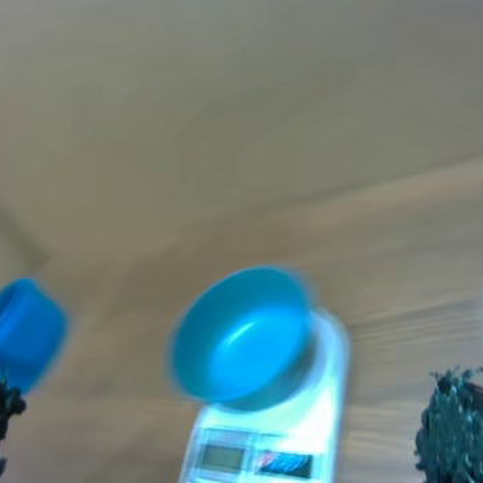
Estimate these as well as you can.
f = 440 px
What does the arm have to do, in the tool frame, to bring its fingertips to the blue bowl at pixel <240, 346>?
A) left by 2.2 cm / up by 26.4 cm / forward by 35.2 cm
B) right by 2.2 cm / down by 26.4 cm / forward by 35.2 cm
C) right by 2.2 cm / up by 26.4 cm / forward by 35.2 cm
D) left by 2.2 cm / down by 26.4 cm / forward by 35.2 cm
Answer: B)
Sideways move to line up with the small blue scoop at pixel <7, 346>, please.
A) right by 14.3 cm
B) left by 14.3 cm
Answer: B)
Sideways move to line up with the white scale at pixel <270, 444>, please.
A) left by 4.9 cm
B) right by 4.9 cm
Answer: B)
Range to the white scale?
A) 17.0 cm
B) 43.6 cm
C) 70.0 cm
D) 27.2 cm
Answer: B)
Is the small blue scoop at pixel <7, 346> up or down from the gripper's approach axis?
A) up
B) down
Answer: B)
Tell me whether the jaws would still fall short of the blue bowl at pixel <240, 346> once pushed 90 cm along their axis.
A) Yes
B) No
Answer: B)
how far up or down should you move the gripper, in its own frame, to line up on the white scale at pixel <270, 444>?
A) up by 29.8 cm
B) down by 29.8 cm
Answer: B)
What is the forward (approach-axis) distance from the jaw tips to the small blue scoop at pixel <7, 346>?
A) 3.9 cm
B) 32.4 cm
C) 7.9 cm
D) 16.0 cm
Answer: D)
